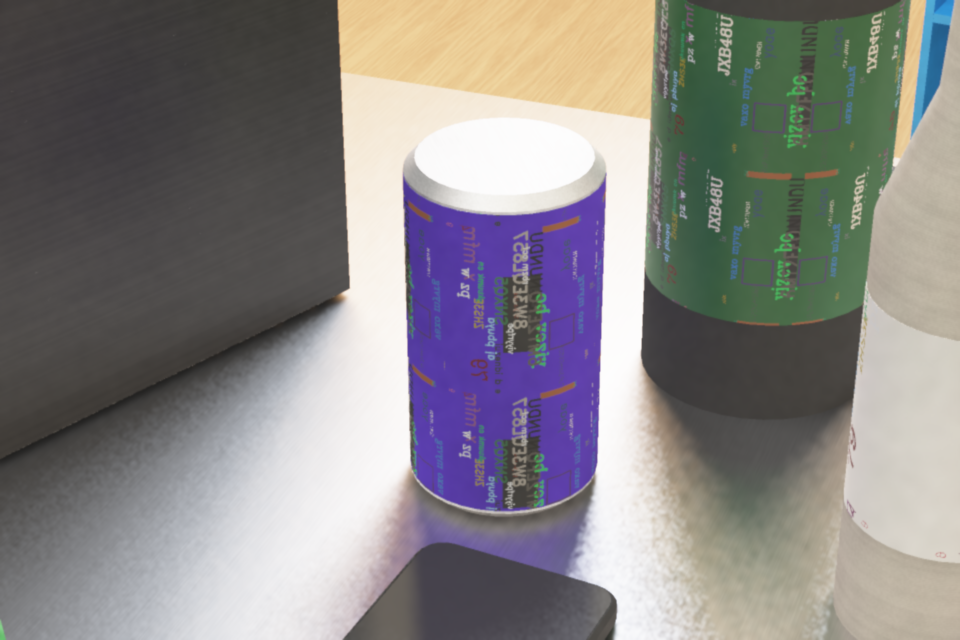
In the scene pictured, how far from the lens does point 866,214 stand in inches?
27.20

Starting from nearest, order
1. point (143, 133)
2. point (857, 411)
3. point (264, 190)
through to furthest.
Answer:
point (857, 411), point (143, 133), point (264, 190)

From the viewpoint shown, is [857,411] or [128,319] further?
[128,319]

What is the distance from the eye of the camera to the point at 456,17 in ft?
9.589

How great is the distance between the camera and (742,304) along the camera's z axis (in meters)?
0.697

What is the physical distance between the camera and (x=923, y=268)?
0.538 metres

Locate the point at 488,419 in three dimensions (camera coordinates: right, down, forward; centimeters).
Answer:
(0.3, 3.3, 64.3)

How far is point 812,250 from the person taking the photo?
686mm

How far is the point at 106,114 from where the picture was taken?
676 mm

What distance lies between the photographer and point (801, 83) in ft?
2.142

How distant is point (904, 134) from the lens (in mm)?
2553

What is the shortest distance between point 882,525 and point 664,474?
0.119 m

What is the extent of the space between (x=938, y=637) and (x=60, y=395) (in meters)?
0.318

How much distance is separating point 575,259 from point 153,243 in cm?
17.4

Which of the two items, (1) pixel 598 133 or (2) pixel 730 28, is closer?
(2) pixel 730 28

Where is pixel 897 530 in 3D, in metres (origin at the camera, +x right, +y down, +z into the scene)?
(0.124, 0.062, 0.580)

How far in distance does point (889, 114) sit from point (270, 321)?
0.832 feet

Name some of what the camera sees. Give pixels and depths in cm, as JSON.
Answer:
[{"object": "can", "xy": [504, 313], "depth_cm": 62.3}]
